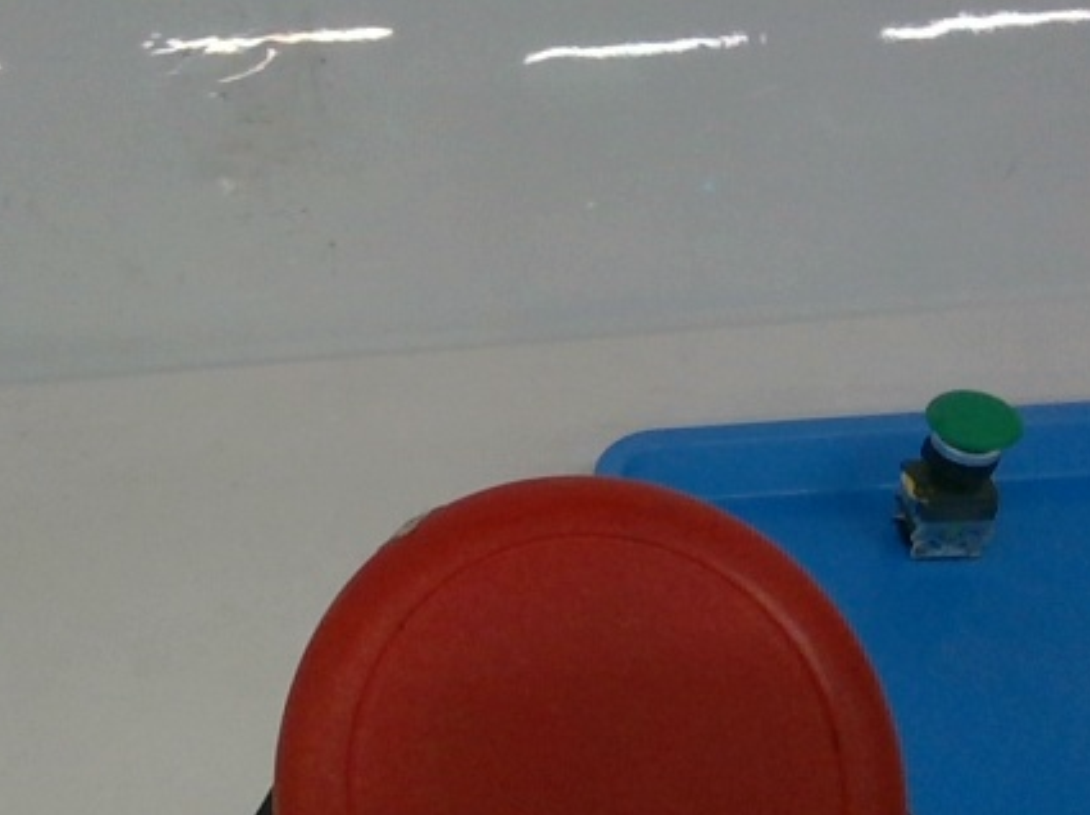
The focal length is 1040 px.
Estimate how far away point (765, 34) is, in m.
0.596
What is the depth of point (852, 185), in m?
0.632
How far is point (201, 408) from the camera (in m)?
0.604
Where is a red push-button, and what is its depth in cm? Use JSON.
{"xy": [588, 754], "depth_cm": 6.3}
